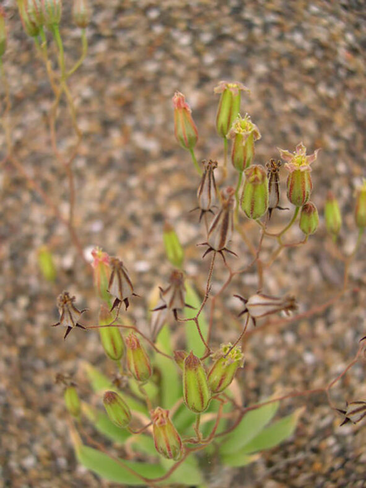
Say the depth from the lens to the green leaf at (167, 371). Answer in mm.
216 mm
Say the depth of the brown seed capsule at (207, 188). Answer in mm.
161 mm
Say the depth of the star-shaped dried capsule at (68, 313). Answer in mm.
154 mm
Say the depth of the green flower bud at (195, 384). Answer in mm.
156 mm
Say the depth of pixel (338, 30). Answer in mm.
291 mm
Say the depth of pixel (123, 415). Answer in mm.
169 mm
